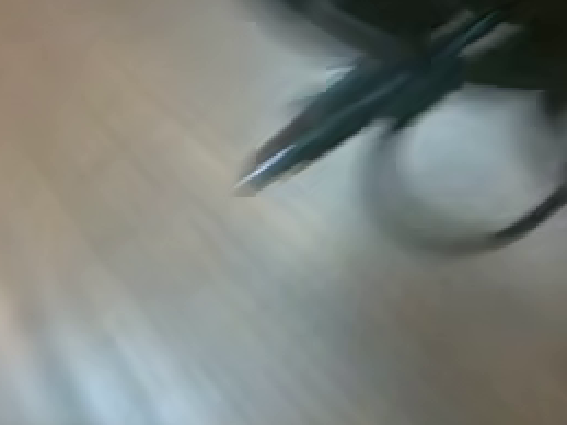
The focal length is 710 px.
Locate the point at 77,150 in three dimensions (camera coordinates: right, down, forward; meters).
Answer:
(-0.099, -0.030, 0.335)

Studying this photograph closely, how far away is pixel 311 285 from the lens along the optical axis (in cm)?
25.3

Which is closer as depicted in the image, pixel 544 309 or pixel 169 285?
pixel 544 309

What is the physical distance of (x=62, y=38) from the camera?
36.7cm

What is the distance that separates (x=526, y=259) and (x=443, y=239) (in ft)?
0.087

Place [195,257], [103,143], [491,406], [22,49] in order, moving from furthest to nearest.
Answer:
[22,49] → [103,143] → [195,257] → [491,406]

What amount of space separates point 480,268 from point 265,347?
80 mm

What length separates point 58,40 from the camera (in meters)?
0.368

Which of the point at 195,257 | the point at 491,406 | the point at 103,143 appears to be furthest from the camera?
the point at 103,143

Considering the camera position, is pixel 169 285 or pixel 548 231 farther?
pixel 169 285

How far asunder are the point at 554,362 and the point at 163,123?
185mm

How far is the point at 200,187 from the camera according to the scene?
29.0cm

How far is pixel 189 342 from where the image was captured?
0.271 meters

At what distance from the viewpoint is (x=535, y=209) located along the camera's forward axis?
0.222 m

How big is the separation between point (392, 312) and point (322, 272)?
0.098ft

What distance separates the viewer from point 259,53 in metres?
0.295

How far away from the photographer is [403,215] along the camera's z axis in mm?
243

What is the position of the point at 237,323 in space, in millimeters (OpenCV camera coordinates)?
(-17, 40, 263)

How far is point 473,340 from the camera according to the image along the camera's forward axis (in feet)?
0.723

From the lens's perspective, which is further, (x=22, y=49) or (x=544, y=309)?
(x=22, y=49)

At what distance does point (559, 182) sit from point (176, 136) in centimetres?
15.7

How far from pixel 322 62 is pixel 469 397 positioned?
0.135 m

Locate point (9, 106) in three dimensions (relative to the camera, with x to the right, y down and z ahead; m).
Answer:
(-0.147, -0.057, 0.372)
